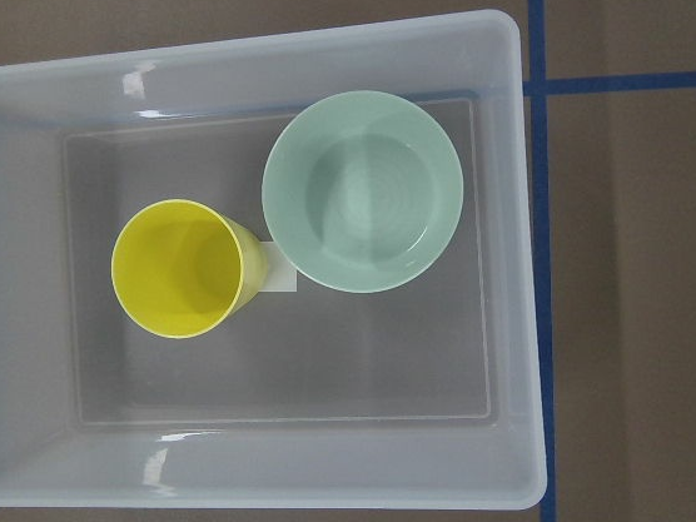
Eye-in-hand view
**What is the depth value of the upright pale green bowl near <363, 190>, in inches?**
15 in

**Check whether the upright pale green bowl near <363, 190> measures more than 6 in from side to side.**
no

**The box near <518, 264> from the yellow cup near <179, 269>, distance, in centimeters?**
21 cm

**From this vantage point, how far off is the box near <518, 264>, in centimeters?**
29 cm

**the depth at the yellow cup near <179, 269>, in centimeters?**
38 cm

